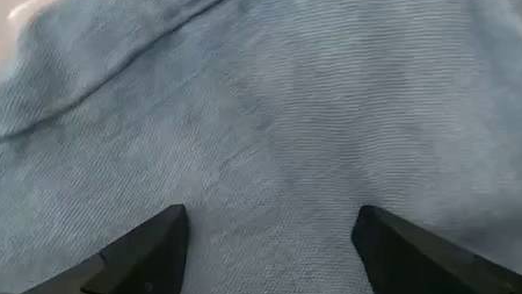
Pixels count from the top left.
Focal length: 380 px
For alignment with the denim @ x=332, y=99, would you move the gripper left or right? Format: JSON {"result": "right"}
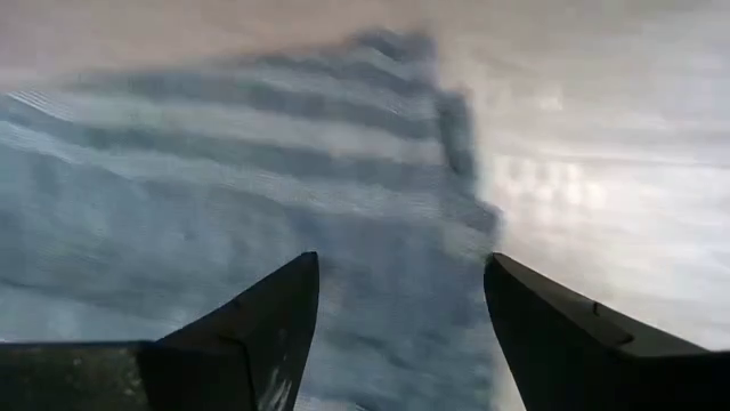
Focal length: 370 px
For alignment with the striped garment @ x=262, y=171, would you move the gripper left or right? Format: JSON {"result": "left"}
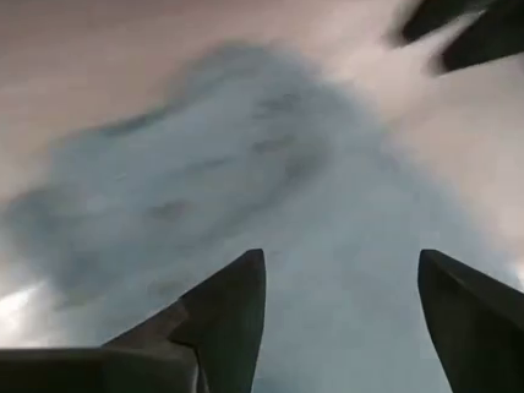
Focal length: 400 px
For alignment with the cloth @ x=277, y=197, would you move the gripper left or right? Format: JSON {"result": "left"}
